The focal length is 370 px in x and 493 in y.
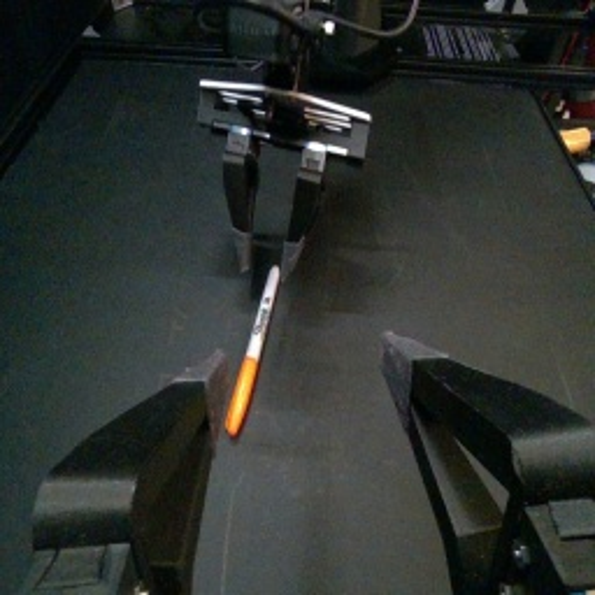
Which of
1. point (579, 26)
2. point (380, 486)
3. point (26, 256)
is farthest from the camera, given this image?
point (579, 26)

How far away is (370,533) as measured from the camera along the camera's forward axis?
25.6 centimetres

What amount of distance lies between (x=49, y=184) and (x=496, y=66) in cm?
62.8

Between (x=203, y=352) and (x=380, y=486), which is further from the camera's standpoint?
(x=203, y=352)

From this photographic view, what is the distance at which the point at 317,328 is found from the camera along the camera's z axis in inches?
13.17

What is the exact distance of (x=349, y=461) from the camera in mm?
279

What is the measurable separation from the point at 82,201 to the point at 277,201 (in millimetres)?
220

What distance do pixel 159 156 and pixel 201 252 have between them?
138mm

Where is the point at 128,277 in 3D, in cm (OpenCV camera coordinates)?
(-16.5, -1.8, 35.5)

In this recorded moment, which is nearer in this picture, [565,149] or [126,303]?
[126,303]

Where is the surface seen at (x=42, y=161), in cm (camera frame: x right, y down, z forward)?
(-30.9, -12.8, 43.8)

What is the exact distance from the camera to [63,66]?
528 mm

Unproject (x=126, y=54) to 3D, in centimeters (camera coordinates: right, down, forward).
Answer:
(-26.4, -28.8, 55.9)

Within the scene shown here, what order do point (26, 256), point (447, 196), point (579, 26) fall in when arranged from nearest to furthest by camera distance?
1. point (26, 256)
2. point (447, 196)
3. point (579, 26)

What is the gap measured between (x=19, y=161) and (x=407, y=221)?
465mm

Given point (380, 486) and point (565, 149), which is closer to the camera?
point (380, 486)

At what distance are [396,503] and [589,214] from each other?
358mm

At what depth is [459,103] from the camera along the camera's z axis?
519 mm

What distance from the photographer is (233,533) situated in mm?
254

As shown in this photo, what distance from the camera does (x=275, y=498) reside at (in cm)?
26.6

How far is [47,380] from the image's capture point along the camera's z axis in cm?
30.4

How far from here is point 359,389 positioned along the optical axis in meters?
0.307

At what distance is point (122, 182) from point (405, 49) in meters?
0.473
